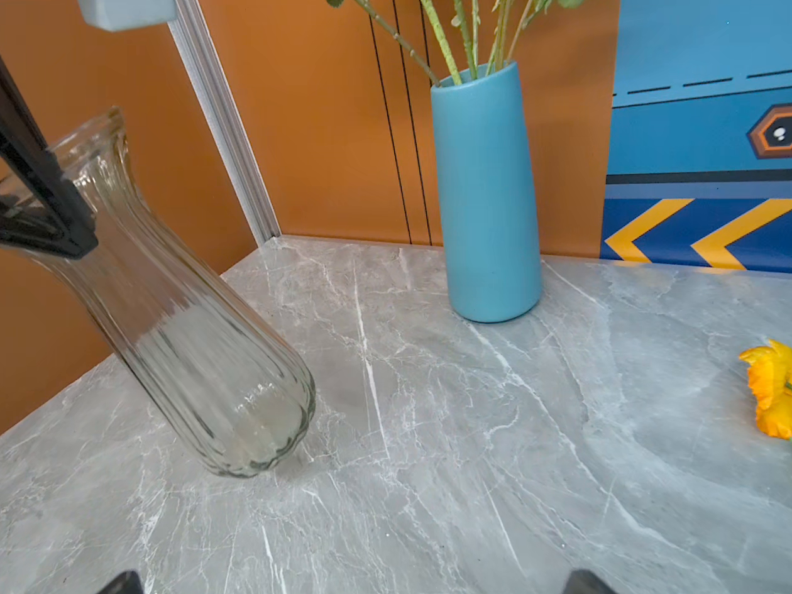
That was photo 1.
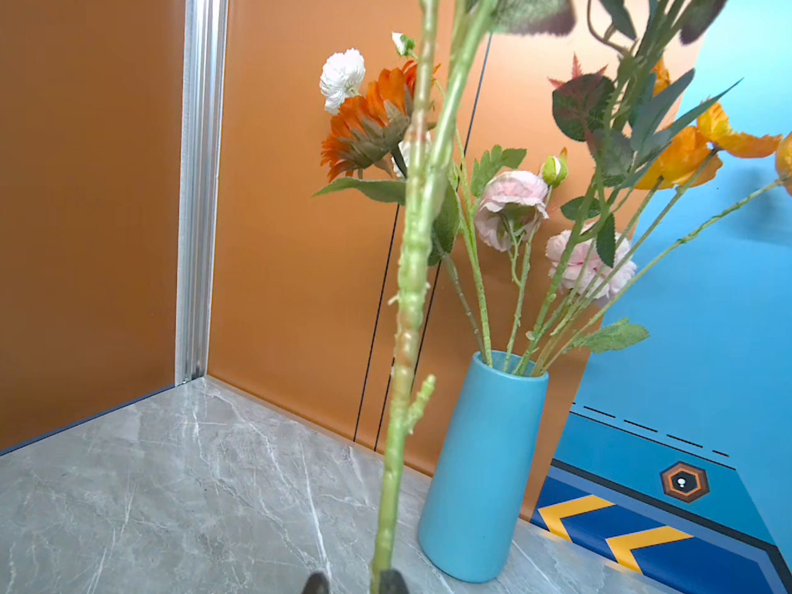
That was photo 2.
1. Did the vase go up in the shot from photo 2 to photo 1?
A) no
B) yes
B
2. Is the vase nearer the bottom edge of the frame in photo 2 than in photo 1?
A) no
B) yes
B
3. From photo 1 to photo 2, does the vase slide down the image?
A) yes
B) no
A
